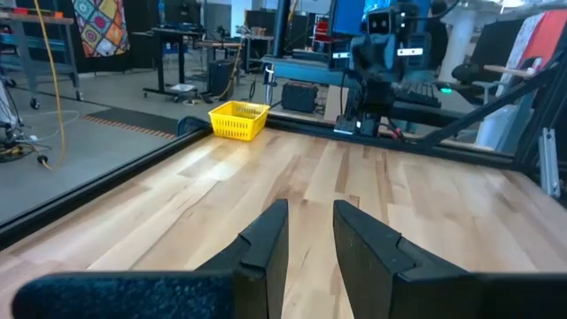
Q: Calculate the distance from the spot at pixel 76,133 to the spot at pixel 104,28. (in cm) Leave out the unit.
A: 235.8
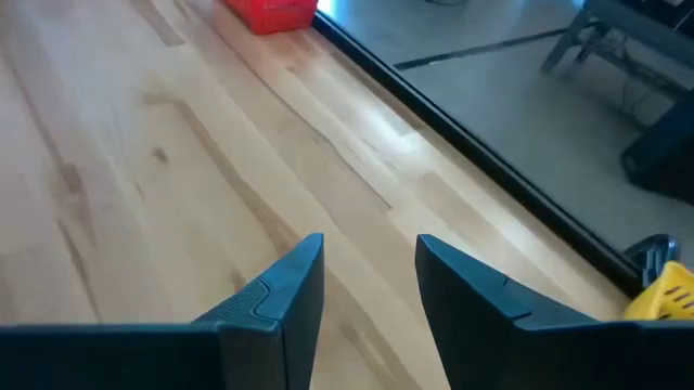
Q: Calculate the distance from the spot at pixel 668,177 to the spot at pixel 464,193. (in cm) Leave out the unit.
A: 212.6
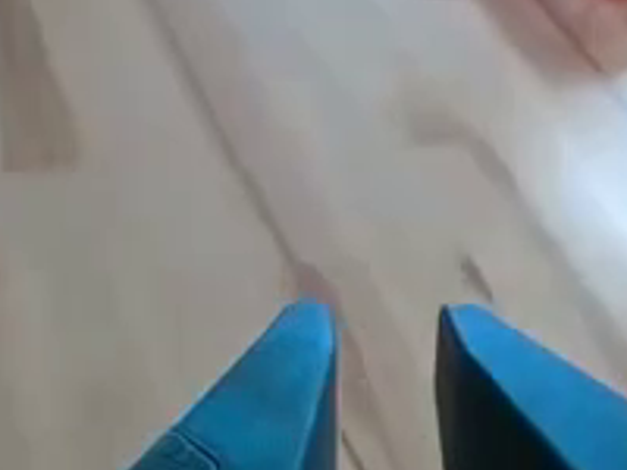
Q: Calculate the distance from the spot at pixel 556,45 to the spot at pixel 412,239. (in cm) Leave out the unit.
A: 17.4
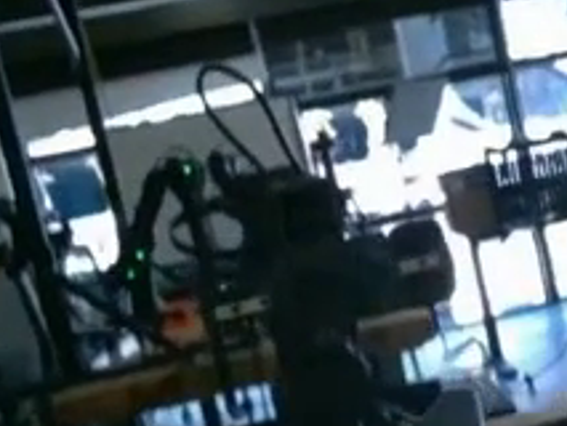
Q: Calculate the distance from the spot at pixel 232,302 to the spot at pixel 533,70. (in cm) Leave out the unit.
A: 415.3
